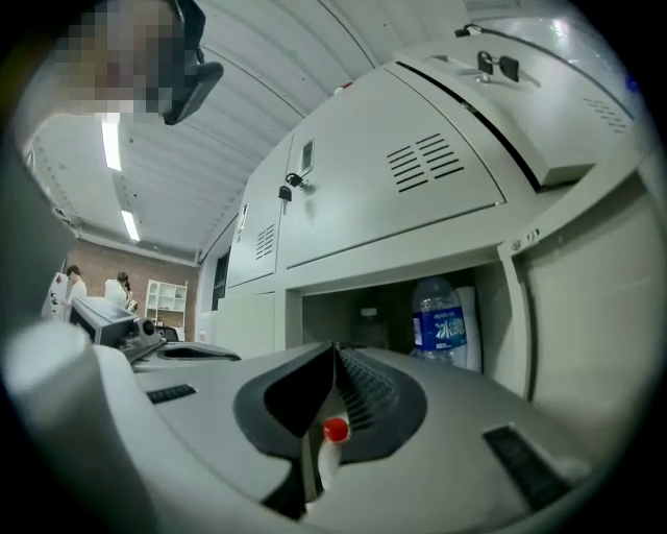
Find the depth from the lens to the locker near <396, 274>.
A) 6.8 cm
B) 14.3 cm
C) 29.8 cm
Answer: B
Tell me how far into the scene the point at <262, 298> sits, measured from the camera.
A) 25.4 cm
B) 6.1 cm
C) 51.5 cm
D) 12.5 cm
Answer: A
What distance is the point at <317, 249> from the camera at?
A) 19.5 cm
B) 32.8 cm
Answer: A
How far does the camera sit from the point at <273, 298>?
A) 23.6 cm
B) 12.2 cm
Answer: A
